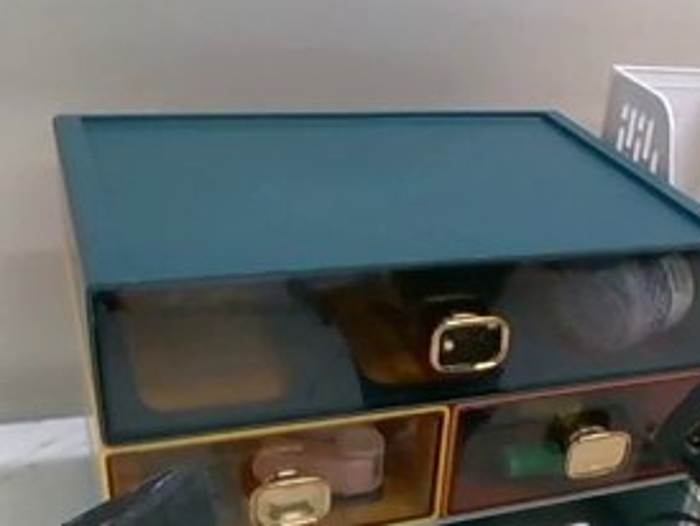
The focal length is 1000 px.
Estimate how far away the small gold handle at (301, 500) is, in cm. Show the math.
Physical size ≈ 3.7 cm
Edges: (251, 500), (330, 500)
Size in pixels = 330 - 251 = 79 px
Depth = focal length × physical size / size in pixels = 1000 × 3.7 / 79 = 46.8 cm
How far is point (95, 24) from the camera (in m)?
0.622
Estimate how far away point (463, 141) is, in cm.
61.4
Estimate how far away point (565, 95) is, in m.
0.762
